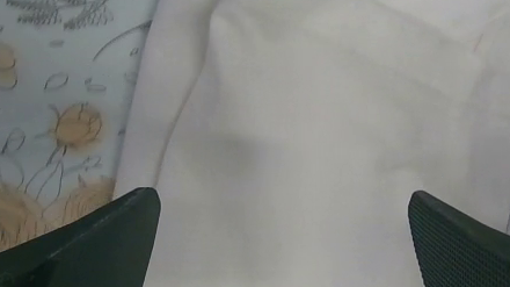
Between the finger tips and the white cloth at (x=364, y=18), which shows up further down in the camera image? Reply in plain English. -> In the camera image, the finger tips appear further down.
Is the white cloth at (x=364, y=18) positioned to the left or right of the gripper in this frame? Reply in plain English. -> In this image, the white cloth at (x=364, y=18) sits on the gripper's right.
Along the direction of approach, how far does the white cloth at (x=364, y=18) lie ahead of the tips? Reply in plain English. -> Counting only the direction the gripper points, the white cloth at (x=364, y=18) is ahead of the jaw tips by 12.5 centimeters.
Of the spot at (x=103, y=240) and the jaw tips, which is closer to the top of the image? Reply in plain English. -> The jaw tips are nearer the top of the image than the spot at (x=103, y=240).
